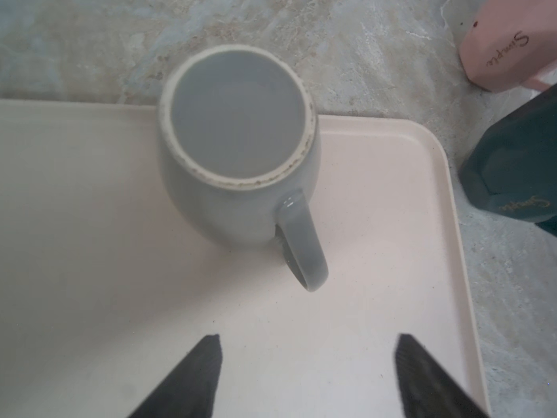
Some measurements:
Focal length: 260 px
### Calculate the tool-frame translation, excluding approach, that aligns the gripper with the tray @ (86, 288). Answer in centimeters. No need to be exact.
In the end effector's frame, pointing the fingers straight at the tray @ (86, 288) calls for a shift of 13 cm to the left and 3 cm down.

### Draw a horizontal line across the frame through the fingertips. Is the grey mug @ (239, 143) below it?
No.

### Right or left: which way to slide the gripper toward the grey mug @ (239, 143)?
With the gripper as reference, the grey mug @ (239, 143) sits to the left.

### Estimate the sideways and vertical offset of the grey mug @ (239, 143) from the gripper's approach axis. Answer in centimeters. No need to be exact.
Aligning the claw with the grey mug @ (239, 143) in gripper coordinates takes 2 cm to the left and 6 cm up.

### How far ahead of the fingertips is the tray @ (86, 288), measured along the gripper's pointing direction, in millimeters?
To be level with the tray @ (86, 288), the gripper must still advance 58 mm.

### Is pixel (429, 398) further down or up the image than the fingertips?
Pixel (429, 398) is further down in the image.

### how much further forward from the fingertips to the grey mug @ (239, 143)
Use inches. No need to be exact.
The gripper's remaining advance to be level with the grey mug @ (239, 143) is 1 in.

